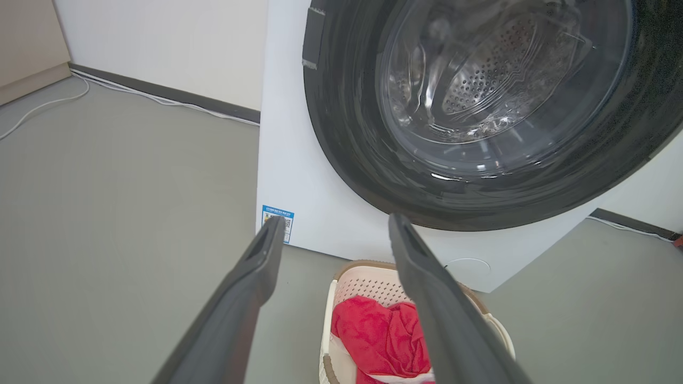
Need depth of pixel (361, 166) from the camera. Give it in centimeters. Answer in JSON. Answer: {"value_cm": 42.0}
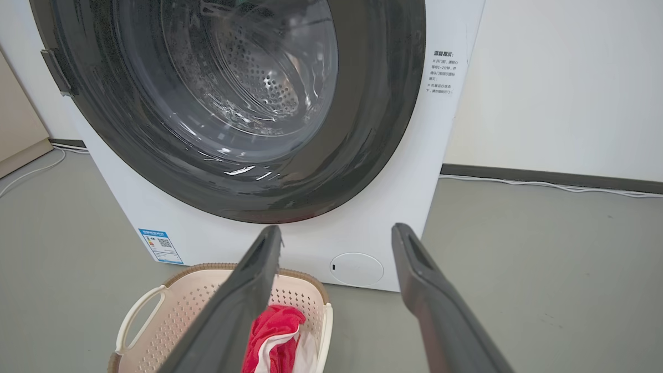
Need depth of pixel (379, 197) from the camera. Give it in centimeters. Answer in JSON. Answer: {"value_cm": 42.7}
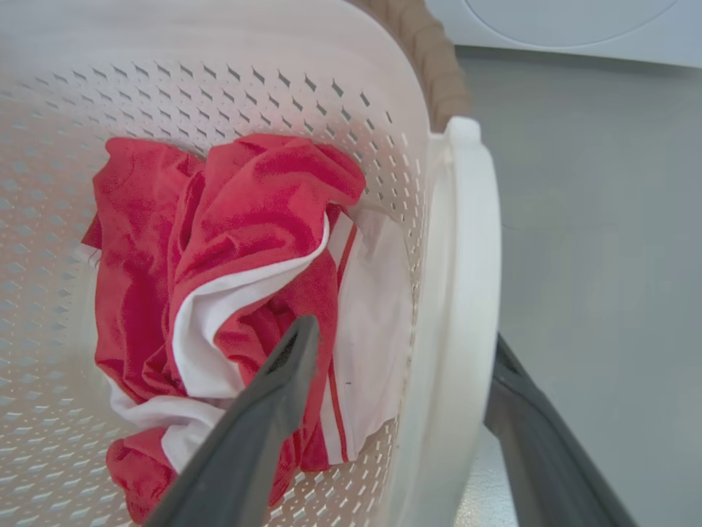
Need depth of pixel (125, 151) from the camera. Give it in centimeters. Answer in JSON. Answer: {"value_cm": 21.7}
